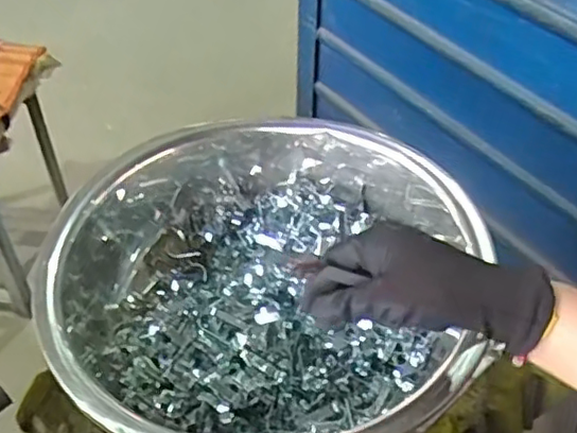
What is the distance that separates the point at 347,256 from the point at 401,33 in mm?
767

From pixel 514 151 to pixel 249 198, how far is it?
515 millimetres

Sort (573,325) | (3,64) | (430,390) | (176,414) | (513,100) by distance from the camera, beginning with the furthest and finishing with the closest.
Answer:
1. (3,64)
2. (513,100)
3. (176,414)
4. (430,390)
5. (573,325)

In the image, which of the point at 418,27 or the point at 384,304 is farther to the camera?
the point at 418,27

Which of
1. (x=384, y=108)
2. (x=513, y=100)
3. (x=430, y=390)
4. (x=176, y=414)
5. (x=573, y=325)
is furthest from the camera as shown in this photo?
(x=384, y=108)

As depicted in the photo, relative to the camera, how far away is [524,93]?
0.96 meters

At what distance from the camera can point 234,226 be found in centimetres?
69.3

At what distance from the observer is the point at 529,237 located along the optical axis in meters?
1.07

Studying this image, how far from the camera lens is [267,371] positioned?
0.57m

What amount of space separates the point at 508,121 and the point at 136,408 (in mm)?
731

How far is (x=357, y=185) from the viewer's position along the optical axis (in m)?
0.70

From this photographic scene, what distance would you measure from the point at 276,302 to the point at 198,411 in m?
0.12

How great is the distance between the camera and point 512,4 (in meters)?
0.91

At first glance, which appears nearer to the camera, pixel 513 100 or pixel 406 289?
pixel 406 289

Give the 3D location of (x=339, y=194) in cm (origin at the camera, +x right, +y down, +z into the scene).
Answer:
(5.7, -2.4, 72.0)

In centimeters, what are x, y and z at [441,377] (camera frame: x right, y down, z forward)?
(11.1, 11.6, 47.0)

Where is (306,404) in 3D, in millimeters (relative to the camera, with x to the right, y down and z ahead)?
(15, 159, 547)

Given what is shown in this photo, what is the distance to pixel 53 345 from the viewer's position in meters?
0.50

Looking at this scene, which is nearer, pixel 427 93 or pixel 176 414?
pixel 176 414

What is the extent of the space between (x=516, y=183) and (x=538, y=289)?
69.0 cm

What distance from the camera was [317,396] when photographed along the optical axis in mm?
552

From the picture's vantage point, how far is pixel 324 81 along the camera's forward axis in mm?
1369

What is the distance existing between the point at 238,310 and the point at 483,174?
0.65 meters
